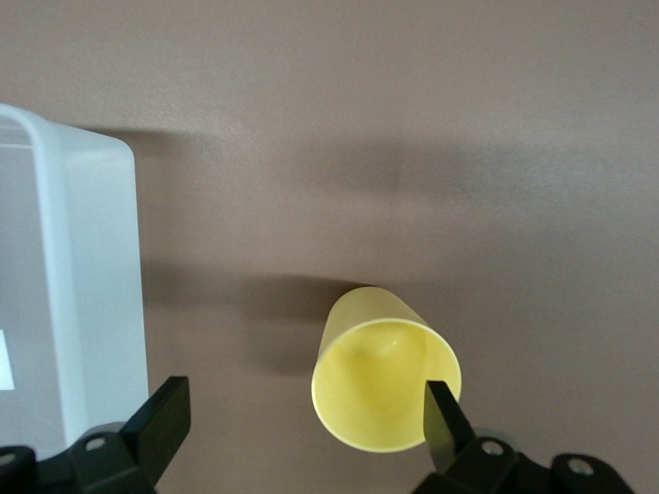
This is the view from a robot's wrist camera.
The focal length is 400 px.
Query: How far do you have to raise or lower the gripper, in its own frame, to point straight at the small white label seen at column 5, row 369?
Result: The up/down move of the end effector in its own frame that lines it up with the small white label seen at column 5, row 369 is 3.0 cm down.
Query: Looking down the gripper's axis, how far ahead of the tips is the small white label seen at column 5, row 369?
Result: The axial distance from the jaws to the small white label seen at column 5, row 369 is 10.9 cm.
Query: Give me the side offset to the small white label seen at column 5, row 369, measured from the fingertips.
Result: With respect to the gripper tips, the lateral displacement of the small white label seen at column 5, row 369 is 21.8 cm left.
